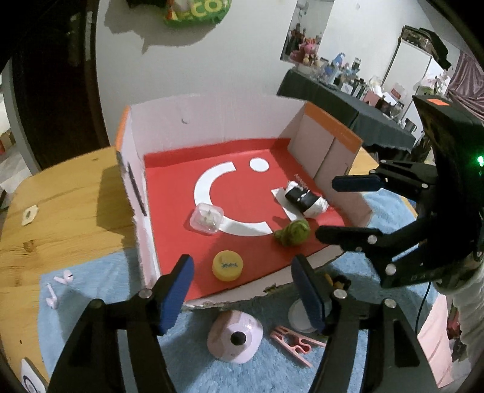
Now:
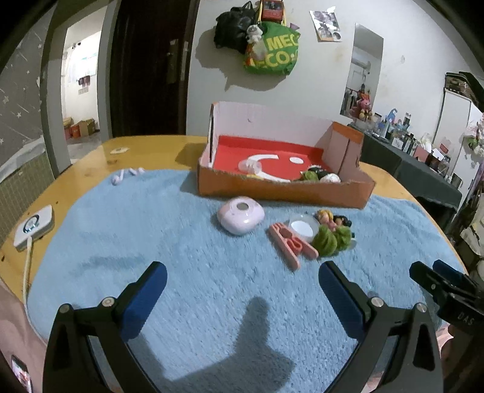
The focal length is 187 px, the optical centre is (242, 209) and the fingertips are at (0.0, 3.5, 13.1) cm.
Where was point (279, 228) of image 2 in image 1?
[283, 335]
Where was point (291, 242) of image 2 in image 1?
[299, 348]
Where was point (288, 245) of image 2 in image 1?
[297, 352]
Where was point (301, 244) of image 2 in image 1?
[310, 345]
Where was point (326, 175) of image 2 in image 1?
[313, 205]
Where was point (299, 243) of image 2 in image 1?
[307, 345]
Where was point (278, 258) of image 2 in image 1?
[288, 361]
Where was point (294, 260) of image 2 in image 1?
[306, 363]
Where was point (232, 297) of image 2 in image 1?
out of view
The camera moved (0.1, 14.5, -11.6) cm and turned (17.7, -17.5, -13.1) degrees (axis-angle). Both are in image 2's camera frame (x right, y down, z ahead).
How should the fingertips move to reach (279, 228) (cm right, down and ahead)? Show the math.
In image 1: (283, 335)
Lens distortion: too large to triangulate
Depth by eye ~ 20.5 cm
Right of the camera = (x - centre x) * depth / focal length = (279 - 242) * 20.5 / 187 = 4.1 cm
Down from the camera = (y - centre y) * depth / focal length = (228 - 209) * 20.5 / 187 = 2.1 cm
Offset = (right, down, depth) - fingertips = (4.1, 2.1, 20.5) - (0.0, 3.5, 13.1) = (4.1, -1.4, 7.4) cm
Is that point where the fingertips would close? no
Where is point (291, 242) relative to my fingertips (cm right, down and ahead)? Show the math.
In image 1: (299, 348)
Lens distortion: too large to triangulate
Depth by eye ~ 18.7 cm
Right of the camera = (x - centre x) * depth / focal length = (291 - 242) * 18.7 / 187 = 4.9 cm
Down from the camera = (y - centre y) * depth / focal length = (242 - 209) * 18.7 / 187 = 3.3 cm
Offset = (right, down, depth) - fingertips = (4.9, 3.3, 18.7) - (0.0, 3.5, 13.1) = (4.9, -0.2, 5.6) cm
Is that point where the fingertips would close? no
